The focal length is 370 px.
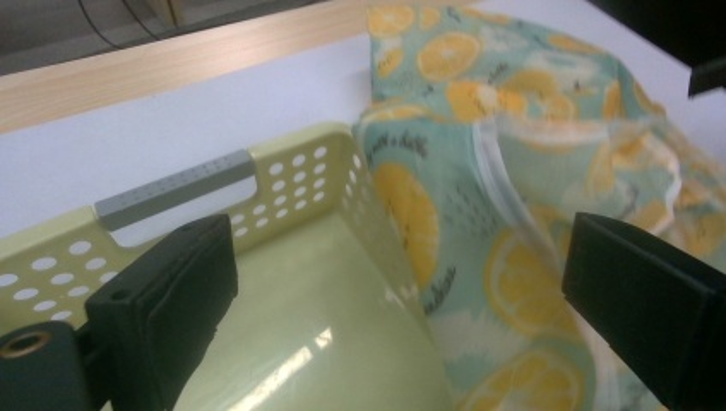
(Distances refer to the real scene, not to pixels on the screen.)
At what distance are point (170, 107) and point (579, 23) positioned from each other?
1.739 feet

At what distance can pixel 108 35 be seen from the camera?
130.1cm

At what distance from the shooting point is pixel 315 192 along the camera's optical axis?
0.869ft

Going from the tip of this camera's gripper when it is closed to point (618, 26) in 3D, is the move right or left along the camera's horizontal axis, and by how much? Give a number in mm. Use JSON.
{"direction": "right", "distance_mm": 350}

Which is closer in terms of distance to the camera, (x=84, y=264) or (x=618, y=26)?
(x=84, y=264)

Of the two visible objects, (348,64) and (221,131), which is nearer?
(221,131)

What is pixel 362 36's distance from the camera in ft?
1.37

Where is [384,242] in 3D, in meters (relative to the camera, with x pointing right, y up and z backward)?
(0.014, -0.024, -0.248)

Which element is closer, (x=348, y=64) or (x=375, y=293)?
(x=375, y=293)

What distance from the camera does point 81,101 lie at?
0.34m

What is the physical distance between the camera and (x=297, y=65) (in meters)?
0.38

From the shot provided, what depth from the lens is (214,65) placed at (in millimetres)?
387

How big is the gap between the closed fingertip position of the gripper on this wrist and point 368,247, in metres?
0.16

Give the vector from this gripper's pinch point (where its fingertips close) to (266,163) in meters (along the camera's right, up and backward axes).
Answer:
(-0.066, 0.032, -0.102)

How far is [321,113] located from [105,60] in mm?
229

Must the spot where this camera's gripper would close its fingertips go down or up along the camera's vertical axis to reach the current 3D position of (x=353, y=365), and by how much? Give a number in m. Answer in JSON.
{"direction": "down", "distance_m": 0.094}

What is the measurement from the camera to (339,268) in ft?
0.88

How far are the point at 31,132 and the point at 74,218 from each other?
181 millimetres

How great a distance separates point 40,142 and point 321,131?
233 millimetres

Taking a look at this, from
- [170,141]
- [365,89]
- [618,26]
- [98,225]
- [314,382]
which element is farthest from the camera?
[618,26]

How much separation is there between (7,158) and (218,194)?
15.7cm

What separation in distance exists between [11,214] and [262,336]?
0.20m

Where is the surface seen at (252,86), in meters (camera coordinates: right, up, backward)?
(-0.105, 0.113, -0.352)

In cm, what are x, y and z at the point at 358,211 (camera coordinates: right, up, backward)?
(-0.3, -0.4, -26.0)

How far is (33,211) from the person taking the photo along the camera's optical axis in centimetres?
26.0

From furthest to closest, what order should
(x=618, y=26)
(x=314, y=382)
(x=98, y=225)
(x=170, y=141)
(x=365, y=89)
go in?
(x=618, y=26) > (x=365, y=89) > (x=170, y=141) > (x=314, y=382) > (x=98, y=225)

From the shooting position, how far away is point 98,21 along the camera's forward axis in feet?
4.33
